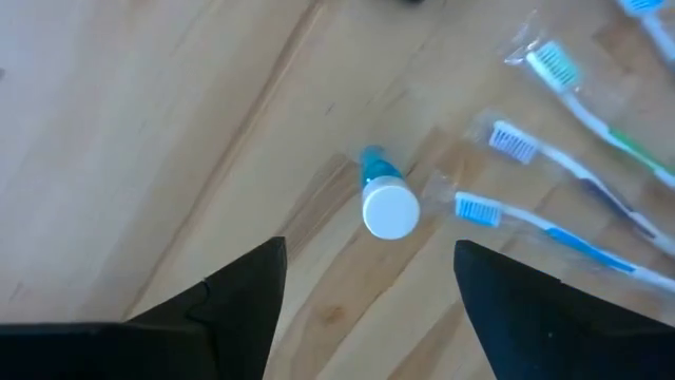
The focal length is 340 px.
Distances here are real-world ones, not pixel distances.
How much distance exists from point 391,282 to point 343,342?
0.192 feet

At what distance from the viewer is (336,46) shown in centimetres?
20.1

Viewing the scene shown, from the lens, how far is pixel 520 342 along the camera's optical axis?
74mm

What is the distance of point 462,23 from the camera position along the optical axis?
19.7 cm

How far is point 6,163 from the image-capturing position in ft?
0.72

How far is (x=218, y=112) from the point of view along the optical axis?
0.21 m

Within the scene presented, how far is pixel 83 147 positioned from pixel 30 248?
8.6cm

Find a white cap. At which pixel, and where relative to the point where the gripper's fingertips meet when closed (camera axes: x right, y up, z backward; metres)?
(390,208), offset (0.009, 0.013, -0.022)

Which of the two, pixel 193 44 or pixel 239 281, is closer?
pixel 239 281

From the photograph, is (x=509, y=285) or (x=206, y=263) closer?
(x=509, y=285)

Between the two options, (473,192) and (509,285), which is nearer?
(509,285)

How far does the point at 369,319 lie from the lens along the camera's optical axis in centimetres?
24.0

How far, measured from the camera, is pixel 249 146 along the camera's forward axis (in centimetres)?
21.4

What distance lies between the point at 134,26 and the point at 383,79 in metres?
0.15

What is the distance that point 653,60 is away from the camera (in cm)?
19.9

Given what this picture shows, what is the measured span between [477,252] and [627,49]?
0.20m

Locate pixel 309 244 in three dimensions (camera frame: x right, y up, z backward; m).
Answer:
(-0.021, -0.034, -0.228)

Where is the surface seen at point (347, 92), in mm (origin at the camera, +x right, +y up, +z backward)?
(4, 61, -206)
